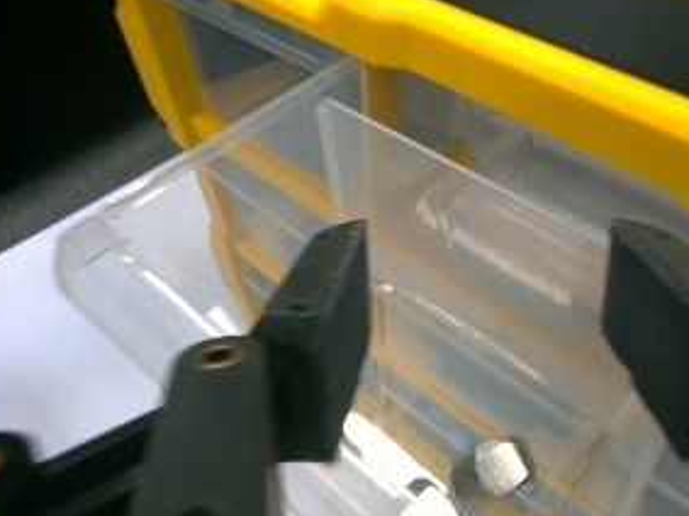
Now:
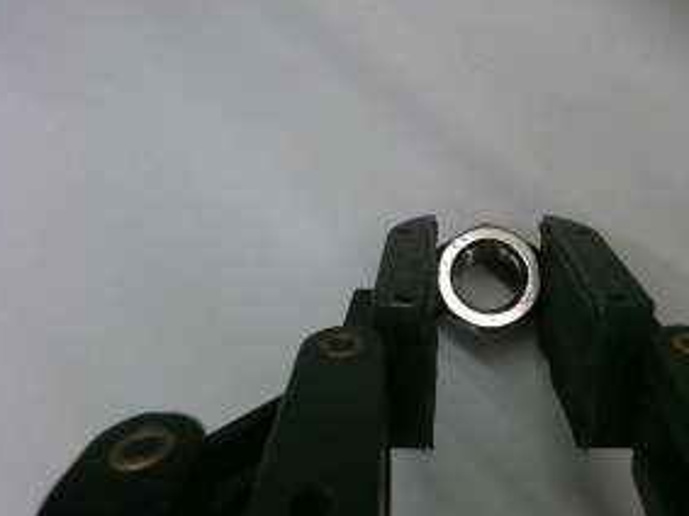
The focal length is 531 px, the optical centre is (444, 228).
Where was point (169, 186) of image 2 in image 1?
out of view
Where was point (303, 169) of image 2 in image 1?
out of view
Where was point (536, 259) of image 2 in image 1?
on the gripper
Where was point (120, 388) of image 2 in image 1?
out of view
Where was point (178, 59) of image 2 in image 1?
out of view
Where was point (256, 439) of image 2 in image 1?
on the gripper
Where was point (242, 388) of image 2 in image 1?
out of view
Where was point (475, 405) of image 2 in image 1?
out of view
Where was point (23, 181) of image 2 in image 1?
out of view
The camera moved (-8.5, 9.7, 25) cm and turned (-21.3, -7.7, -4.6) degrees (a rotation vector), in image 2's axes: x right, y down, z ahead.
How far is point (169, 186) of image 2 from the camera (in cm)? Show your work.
Same point in image 1: out of view, so can't triangulate
Depth by eye ≈ 12.2 cm
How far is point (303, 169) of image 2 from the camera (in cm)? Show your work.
Same point in image 1: out of view, so can't triangulate
Depth by eye ≈ 12.3 cm
